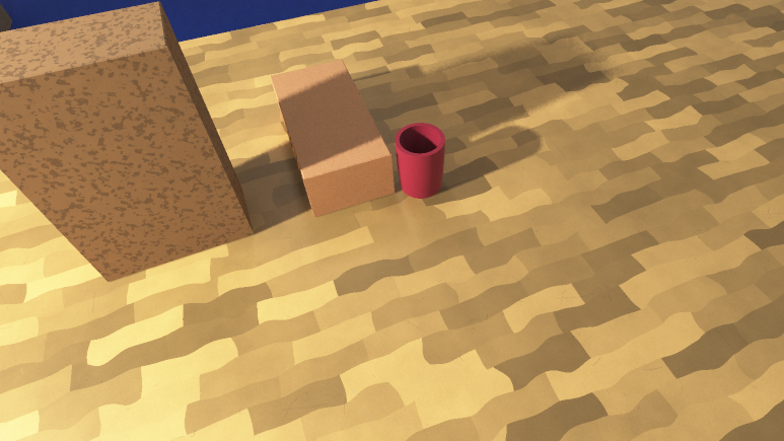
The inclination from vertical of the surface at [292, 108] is 90 degrees.
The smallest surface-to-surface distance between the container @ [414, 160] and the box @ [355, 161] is 0.5 centimeters.
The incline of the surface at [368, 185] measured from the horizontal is 90 degrees.
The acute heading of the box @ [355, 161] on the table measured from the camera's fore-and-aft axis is 15 degrees.
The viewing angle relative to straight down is 39 degrees.
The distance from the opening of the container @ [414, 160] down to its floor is 4.7 centimeters.
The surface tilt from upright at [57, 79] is 0 degrees.
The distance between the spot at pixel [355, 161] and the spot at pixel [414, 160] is 4.5 centimeters.
